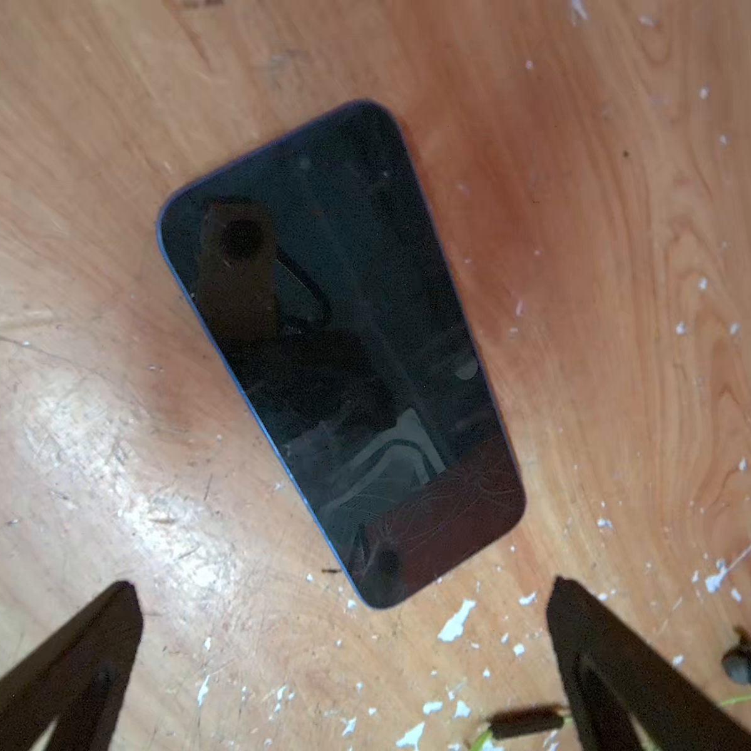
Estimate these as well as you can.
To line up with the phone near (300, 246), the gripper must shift left.
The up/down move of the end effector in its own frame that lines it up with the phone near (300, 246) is 62 mm up.
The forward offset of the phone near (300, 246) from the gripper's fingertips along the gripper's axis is 60 mm.
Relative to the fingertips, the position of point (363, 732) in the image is lower.
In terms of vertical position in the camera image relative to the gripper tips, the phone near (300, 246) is further up.
